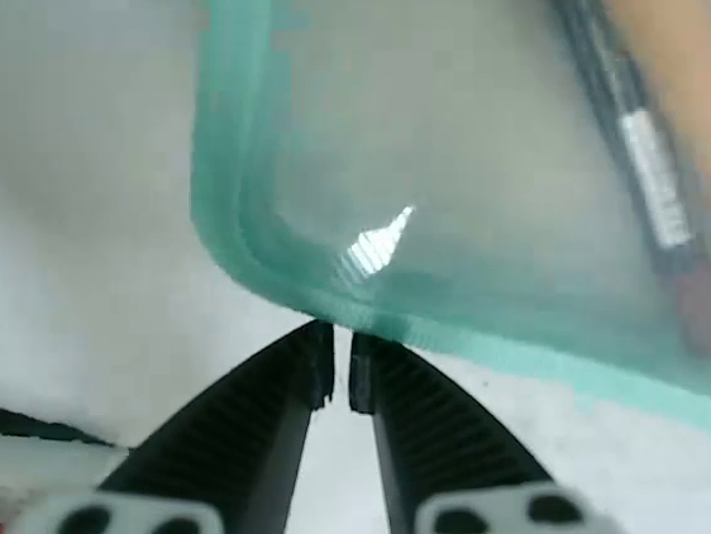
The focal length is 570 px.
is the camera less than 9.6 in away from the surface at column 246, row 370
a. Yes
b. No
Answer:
a.
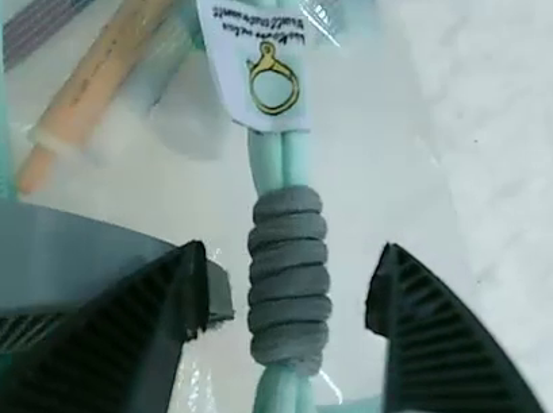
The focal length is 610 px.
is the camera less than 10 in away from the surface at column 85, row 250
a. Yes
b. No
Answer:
a.
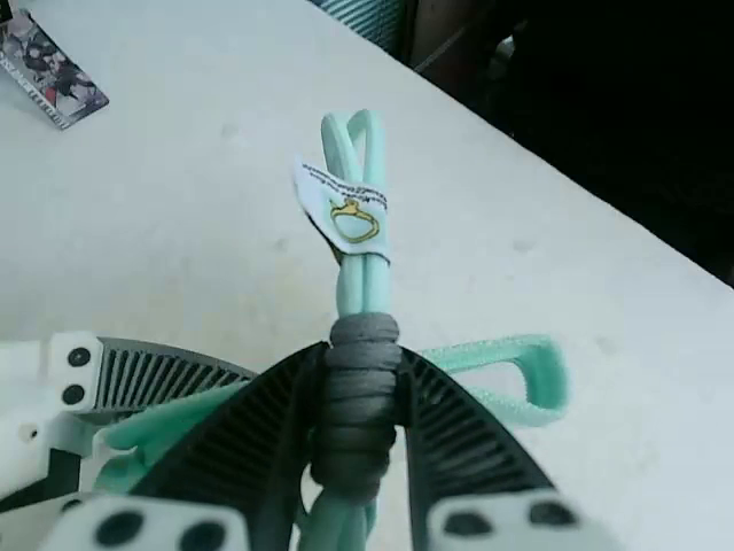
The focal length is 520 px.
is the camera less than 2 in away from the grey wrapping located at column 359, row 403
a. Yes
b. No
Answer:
b.
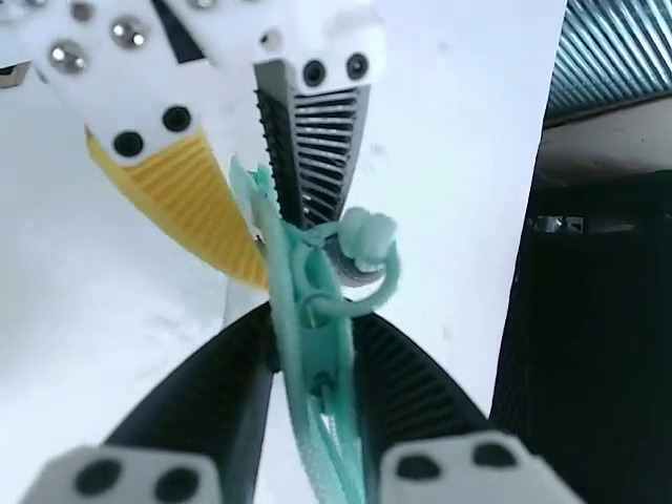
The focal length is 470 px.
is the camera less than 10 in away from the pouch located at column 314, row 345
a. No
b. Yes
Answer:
b.
